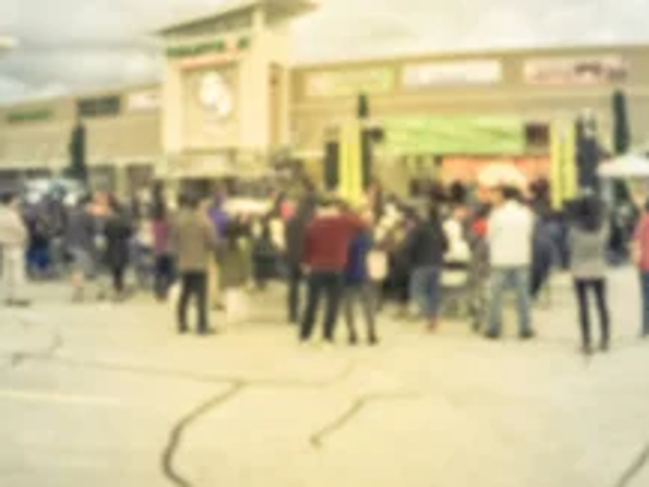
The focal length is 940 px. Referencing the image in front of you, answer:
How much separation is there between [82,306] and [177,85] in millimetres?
57103

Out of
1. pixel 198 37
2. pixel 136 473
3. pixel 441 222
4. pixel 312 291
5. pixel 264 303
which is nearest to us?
pixel 136 473

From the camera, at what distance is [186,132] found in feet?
232

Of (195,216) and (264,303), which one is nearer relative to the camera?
(195,216)

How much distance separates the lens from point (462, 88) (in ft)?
197

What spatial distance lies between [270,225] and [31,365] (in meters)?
6.17

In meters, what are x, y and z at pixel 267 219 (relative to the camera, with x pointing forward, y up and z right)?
(16.31, 0.41, -0.91)

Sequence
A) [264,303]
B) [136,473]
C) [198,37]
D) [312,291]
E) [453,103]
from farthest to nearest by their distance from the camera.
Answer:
[198,37], [453,103], [264,303], [312,291], [136,473]

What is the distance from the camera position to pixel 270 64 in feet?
220

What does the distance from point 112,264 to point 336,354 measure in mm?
7475

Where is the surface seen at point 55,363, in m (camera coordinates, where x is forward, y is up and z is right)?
(10.70, -1.28, -2.83)

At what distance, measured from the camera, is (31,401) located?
8675 millimetres

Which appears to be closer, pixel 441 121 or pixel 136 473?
pixel 136 473

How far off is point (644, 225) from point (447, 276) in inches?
146

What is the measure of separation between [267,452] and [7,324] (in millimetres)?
8411

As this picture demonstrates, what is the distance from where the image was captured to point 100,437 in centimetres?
726

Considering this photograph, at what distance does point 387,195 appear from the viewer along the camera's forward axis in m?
15.9

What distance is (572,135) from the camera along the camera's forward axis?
17441 millimetres

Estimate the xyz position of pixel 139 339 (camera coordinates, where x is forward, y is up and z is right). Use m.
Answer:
(12.38, -1.20, -2.27)

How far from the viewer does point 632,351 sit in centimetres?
1032

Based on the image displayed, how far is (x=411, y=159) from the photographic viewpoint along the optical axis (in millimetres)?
19046

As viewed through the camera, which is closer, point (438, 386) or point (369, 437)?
point (369, 437)

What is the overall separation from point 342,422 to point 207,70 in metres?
63.9
